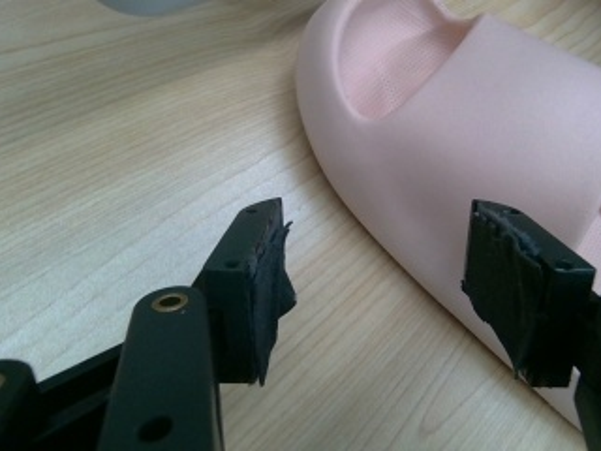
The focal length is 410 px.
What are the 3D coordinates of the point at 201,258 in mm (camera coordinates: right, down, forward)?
(-36, 12, 156)

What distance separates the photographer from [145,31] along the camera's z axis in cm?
18.4

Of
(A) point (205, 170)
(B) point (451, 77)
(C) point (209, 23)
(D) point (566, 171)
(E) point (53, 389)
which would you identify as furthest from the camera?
(C) point (209, 23)

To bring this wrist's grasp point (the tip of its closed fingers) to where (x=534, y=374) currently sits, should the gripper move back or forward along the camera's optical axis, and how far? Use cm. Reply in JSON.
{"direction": "back", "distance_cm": 3.5}

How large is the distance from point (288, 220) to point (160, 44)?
9.7cm

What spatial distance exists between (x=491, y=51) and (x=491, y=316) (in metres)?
0.109

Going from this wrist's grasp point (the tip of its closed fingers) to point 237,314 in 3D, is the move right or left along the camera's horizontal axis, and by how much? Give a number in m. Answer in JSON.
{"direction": "left", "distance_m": 0.032}

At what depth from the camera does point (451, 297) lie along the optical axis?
16.1 centimetres

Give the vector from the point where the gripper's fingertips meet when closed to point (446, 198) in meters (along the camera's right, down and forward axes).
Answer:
(0.033, -0.016, 0.032)

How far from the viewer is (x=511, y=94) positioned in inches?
5.44

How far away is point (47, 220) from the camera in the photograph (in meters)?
0.147

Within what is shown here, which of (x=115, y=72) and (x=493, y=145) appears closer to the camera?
(x=493, y=145)

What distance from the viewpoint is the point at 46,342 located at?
0.441 ft

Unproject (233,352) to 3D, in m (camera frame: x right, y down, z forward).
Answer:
(-0.013, 0.025, 0.080)

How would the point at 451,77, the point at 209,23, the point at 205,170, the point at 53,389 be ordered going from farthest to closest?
1. the point at 209,23
2. the point at 205,170
3. the point at 451,77
4. the point at 53,389

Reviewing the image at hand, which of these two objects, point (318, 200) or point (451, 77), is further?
point (318, 200)

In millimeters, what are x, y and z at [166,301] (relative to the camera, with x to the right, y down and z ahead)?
(-24, 14, 75)

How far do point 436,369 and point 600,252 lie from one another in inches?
3.71

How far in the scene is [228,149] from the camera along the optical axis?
17.4cm

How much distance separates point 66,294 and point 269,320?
0.087m

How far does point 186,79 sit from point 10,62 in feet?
0.209

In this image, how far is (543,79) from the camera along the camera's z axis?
13.8cm

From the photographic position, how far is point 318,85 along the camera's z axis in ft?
0.531

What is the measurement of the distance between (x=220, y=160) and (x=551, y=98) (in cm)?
12.7

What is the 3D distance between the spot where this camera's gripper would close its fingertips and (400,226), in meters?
0.050

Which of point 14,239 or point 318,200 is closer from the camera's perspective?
point 14,239

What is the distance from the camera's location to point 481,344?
172mm
